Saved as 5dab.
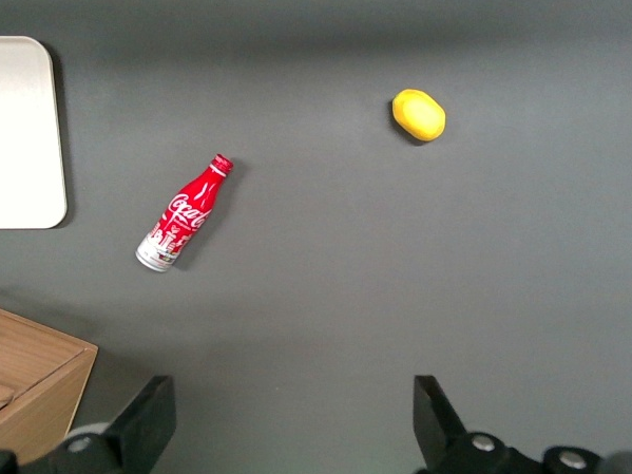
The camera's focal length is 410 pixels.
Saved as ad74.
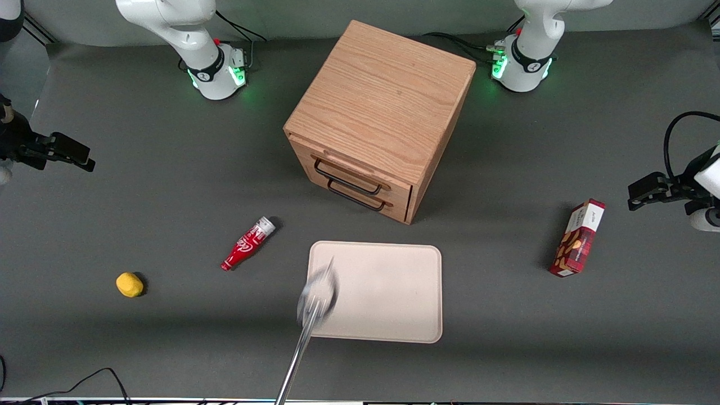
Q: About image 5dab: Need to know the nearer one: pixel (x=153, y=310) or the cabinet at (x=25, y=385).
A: The cabinet at (x=25, y=385), by the look of it.
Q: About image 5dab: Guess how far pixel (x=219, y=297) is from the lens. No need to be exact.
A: The camera is 25 inches from pixel (x=219, y=297).
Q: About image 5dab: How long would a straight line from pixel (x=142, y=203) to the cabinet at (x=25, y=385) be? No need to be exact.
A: I get 11 inches.
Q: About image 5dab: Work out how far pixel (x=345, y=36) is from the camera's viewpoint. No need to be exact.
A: It's roughly 23 inches from the lens.
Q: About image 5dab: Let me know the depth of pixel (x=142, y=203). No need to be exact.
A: 24 inches.
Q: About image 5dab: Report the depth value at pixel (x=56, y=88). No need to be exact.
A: Its depth is about 23 inches.
